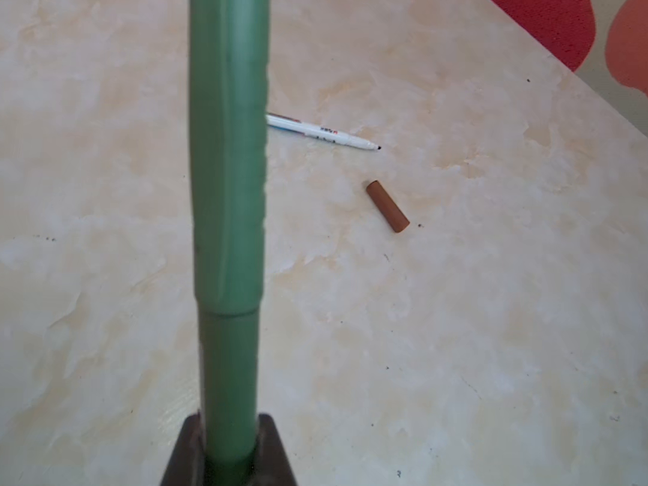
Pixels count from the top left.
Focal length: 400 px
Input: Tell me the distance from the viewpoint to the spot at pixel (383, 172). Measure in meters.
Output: Its depth is about 0.361m.
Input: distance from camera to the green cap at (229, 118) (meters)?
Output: Looks like 0.056m.
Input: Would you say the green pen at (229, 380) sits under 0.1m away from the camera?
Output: Yep
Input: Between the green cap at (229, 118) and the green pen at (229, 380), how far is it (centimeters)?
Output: It comes to 4.4cm.
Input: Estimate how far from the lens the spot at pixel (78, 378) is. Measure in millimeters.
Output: 205mm.
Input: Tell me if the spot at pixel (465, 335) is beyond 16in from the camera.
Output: Nope
